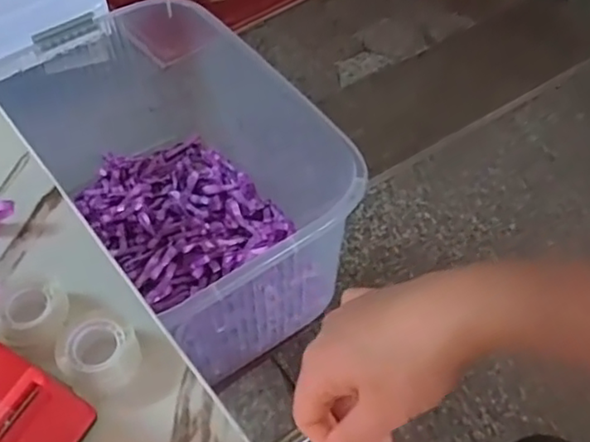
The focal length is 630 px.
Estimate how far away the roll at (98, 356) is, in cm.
38.4
